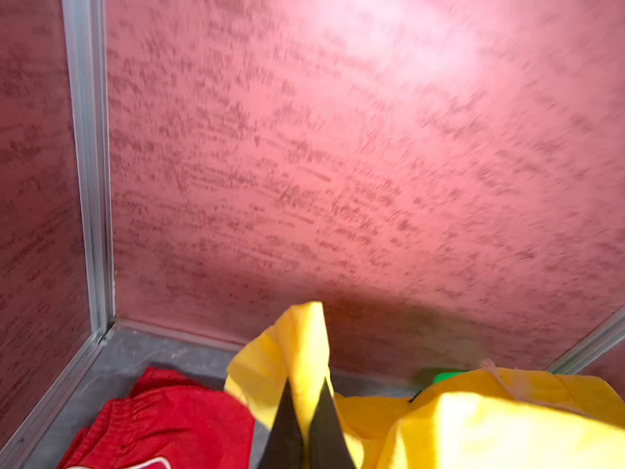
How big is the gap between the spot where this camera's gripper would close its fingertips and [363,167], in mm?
416

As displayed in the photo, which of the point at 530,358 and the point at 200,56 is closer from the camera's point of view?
the point at 200,56

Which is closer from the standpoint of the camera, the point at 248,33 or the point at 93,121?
the point at 248,33

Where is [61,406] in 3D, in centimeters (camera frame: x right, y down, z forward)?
(-45.4, 29.0, 46.4)

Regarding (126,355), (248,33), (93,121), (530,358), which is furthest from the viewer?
(530,358)

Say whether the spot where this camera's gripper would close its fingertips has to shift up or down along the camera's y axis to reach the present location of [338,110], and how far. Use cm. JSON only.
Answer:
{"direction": "up", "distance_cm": 23.5}

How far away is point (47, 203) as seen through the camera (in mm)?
385

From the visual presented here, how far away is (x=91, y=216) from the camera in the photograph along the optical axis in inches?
18.56

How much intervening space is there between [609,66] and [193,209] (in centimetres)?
69.7

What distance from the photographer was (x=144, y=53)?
14.97 inches

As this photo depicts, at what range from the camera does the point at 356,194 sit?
0.491 m

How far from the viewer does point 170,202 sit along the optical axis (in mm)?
496

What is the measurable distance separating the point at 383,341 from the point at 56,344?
0.710 m

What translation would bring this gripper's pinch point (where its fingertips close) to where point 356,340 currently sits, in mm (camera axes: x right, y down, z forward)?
(116, 209, 601)

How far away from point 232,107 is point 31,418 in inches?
24.92

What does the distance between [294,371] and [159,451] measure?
52.4 centimetres

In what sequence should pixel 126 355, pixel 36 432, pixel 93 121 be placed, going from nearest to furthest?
pixel 93 121 → pixel 36 432 → pixel 126 355

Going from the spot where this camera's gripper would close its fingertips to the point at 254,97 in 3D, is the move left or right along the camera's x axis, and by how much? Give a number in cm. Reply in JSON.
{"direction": "left", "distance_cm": 8.8}

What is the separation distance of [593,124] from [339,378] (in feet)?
2.325

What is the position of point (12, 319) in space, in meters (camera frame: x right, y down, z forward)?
(-0.443, 0.118, 0.376)

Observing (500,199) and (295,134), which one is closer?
(295,134)

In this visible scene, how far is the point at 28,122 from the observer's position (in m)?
0.322

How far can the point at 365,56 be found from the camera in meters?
0.385

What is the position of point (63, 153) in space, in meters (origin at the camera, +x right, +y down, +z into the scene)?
(-0.378, -0.116, 0.389)

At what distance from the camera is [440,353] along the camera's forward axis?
28.68 inches

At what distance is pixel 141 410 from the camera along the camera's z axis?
443 mm

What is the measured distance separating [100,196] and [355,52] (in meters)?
0.483
